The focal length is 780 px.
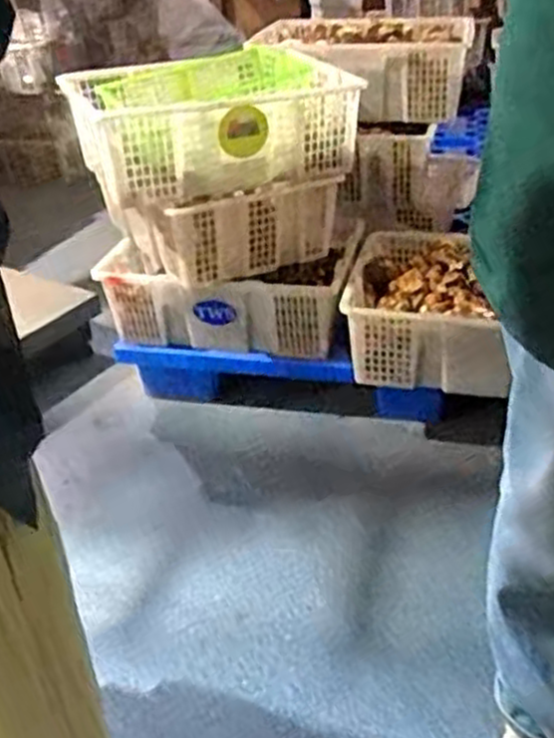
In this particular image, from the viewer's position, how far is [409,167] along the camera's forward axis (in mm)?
1603

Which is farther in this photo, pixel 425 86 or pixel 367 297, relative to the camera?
pixel 425 86

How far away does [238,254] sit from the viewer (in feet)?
4.484

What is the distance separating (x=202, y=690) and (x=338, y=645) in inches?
7.63

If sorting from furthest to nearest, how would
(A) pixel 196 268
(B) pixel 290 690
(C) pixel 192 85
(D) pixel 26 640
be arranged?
(C) pixel 192 85 > (A) pixel 196 268 > (B) pixel 290 690 > (D) pixel 26 640

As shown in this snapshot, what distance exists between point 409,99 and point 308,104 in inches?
14.35

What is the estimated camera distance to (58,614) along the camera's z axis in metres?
0.651

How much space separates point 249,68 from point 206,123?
335 millimetres

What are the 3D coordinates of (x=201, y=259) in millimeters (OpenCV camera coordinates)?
(-128, -187, 1339)

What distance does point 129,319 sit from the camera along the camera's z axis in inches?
59.24

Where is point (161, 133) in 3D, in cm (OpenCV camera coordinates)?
(-17.8, -36.5, 121.9)

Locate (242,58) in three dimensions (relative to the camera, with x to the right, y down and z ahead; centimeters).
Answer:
(-6.7, -60.7, 152.5)

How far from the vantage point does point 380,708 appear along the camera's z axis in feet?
3.295

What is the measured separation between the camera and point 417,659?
41.46 inches

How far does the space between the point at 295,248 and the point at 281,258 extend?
1.36 inches

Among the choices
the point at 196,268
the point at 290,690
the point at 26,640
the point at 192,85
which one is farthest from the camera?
the point at 192,85

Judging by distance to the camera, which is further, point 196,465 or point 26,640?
point 196,465

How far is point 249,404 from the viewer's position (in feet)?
4.930

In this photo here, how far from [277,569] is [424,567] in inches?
8.95

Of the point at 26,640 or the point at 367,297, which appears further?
the point at 367,297

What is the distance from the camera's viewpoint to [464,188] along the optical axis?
2.027 meters

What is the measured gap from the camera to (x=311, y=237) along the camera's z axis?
1440 millimetres

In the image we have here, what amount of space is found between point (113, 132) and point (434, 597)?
84.2 centimetres
